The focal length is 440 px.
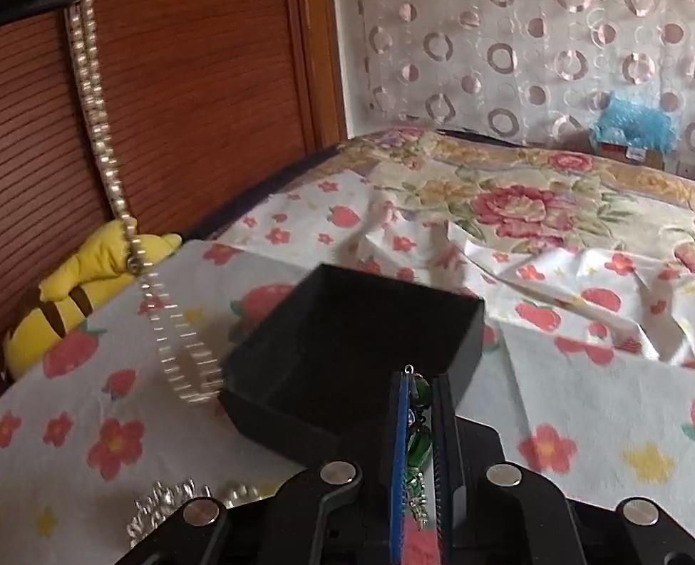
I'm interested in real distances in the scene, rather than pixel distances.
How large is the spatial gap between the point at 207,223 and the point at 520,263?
758 millimetres

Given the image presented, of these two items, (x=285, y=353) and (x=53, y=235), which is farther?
(x=53, y=235)

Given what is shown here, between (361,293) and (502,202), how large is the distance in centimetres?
85.9

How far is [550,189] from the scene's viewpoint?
1087 mm

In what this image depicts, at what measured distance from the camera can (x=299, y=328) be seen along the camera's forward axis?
31.7 centimetres

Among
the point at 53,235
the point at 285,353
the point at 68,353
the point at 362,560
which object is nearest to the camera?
the point at 362,560

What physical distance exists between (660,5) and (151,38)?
1853mm

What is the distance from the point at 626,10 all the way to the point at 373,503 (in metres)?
2.04

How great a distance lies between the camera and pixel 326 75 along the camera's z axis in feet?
7.03

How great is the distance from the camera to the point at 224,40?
1013mm

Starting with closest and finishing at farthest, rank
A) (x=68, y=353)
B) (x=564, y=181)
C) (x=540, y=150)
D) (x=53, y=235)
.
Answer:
(x=68, y=353) → (x=53, y=235) → (x=564, y=181) → (x=540, y=150)

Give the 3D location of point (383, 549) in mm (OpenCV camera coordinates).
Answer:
(4, 45, 64)

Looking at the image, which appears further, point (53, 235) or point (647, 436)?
point (53, 235)

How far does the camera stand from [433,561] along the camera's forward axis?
192 mm

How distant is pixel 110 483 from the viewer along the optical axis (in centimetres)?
25.7

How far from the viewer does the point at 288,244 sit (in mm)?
925

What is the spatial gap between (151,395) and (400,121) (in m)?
2.18

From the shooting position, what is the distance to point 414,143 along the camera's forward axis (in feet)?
4.52

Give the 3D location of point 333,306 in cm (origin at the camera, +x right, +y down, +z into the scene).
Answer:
(-1.1, 1.9, 33.8)

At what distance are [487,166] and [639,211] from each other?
477mm

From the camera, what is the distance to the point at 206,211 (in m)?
1.14

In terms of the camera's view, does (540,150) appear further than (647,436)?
Yes

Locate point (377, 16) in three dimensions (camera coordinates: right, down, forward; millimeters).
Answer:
(104, -1356, 1945)
